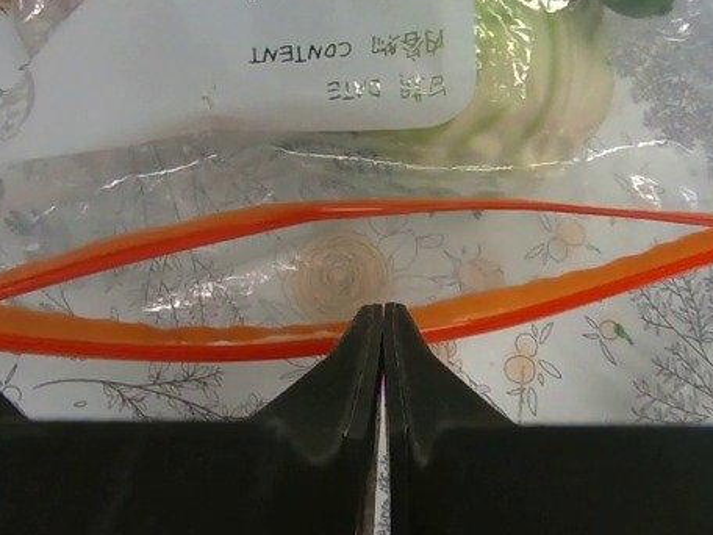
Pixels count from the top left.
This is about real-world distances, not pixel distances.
How far from pixel x=57, y=88 is pixel x=502, y=94? Reply in plain English. Answer: Close to 10.8 cm.
Do you have the white label in sight? True or false? Answer: True
Camera-to-pixel x=579, y=318 range? Reply in plain English. Answer: The depth is 24.7 cm.
